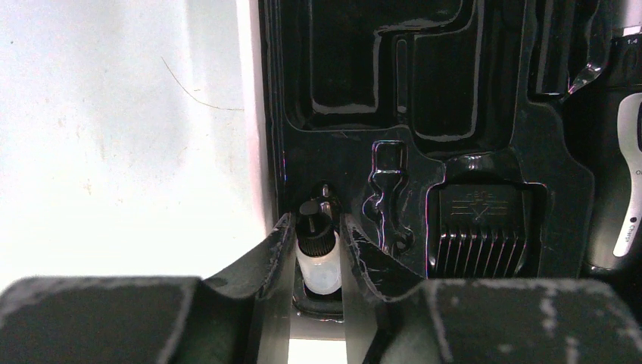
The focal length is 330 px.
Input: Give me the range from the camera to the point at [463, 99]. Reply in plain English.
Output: The depth is 6.5 in.
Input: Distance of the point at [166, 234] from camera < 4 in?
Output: no
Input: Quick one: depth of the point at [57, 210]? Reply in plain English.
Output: Maybe 9.1 in.
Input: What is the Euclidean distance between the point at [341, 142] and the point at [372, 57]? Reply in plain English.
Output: Roughly 2.0 in in a straight line.
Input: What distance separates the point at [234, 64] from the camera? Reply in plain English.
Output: Its depth is about 7.8 in.
